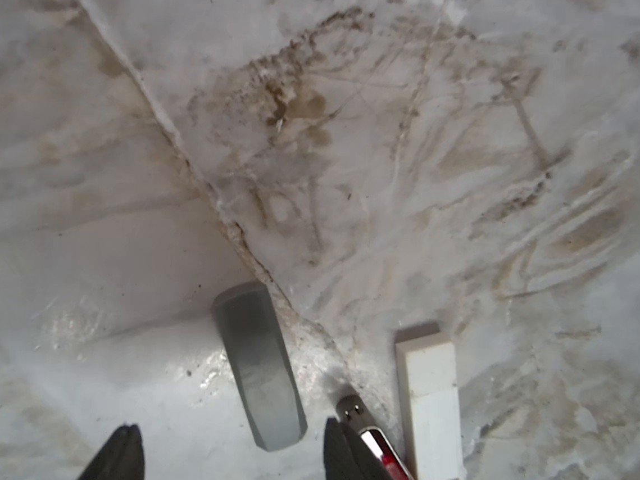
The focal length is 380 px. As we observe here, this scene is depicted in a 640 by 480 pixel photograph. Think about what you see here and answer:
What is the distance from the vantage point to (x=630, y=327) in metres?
0.172

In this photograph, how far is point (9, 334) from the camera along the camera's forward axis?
0.102 metres

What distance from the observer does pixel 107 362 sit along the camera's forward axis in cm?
11.3

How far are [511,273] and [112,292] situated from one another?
0.136m

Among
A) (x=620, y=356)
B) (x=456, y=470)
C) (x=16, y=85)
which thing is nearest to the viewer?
(x=16, y=85)

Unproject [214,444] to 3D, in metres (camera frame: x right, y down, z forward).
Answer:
(-0.038, 0.068, 0.132)

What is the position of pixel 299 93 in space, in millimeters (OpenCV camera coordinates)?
(-7, -42, 114)

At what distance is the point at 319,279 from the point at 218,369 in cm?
4.5

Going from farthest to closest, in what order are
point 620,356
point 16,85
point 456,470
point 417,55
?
point 620,356
point 456,470
point 417,55
point 16,85

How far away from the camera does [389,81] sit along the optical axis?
12.2 cm

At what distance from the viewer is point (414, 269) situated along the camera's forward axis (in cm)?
13.9

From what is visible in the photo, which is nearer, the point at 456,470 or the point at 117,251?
the point at 117,251

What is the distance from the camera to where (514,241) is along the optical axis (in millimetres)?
148

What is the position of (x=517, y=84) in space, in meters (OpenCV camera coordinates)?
(0.061, -0.047, 0.135)

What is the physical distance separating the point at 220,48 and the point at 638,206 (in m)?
0.153

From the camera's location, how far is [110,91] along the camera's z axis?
0.318ft

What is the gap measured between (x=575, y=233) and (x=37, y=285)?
182 millimetres

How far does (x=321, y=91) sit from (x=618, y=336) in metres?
0.144

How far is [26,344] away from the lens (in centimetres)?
10.4

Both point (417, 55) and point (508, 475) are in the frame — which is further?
point (508, 475)

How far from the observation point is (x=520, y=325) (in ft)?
0.516
